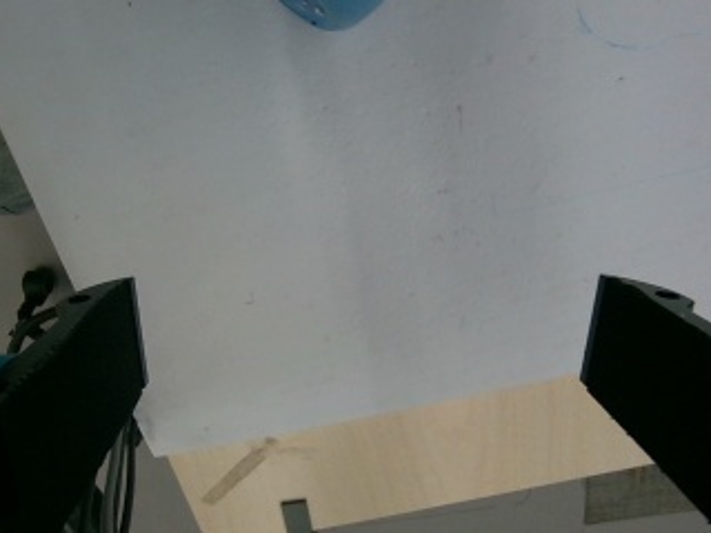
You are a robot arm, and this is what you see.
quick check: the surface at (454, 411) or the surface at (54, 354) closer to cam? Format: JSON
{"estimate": "surface at (54, 354)"}
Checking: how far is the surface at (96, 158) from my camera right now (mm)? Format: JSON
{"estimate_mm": 246}
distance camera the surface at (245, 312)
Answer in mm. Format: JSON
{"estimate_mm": 287}
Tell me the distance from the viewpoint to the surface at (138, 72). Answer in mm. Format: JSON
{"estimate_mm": 234}
